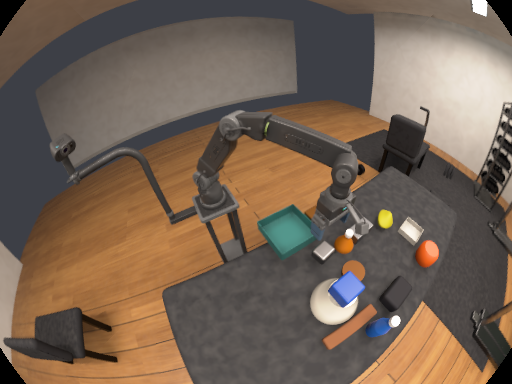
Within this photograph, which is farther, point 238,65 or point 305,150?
point 238,65

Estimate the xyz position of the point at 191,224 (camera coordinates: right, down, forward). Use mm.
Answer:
(-733, 369, 1939)

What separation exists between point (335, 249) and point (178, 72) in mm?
6596

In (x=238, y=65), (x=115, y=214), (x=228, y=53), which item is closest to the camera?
(x=115, y=214)

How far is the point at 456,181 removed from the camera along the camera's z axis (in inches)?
75.95

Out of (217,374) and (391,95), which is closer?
(217,374)

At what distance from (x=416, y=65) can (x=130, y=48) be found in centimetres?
828.5

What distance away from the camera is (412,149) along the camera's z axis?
64.33 inches

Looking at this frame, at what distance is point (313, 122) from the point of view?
13.358ft

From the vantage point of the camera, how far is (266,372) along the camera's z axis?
0.362m

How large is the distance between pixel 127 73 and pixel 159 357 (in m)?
6.844

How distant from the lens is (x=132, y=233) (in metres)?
1.875

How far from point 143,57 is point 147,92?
126.6cm

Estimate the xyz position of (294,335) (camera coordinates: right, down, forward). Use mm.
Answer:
(127, 474, 455)

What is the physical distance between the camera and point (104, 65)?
3246mm

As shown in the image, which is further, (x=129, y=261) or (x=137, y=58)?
(x=137, y=58)

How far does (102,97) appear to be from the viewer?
380.8 cm

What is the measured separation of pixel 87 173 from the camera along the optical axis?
446 millimetres

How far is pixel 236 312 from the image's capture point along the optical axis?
53.9 centimetres

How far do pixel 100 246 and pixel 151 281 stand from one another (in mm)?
1128

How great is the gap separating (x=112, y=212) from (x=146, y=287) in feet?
5.280

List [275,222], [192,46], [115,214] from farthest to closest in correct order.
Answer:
[192,46], [115,214], [275,222]

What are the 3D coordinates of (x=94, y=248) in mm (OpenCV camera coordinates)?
(-2206, 772, 1678)
